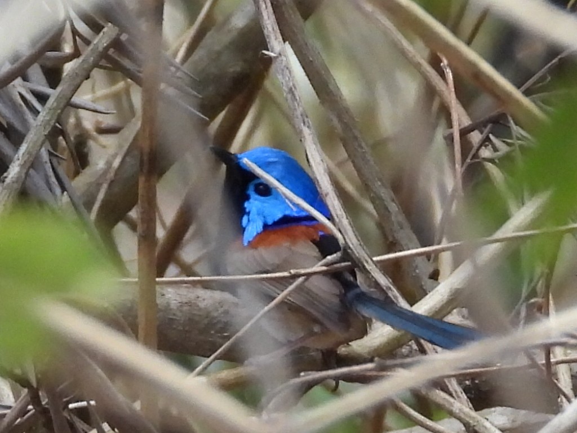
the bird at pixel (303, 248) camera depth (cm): 34
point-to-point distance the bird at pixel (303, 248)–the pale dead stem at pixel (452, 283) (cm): 8
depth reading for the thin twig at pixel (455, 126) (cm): 28
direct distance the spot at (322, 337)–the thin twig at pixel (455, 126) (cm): 7
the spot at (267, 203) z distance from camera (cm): 37
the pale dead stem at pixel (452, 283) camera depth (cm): 26
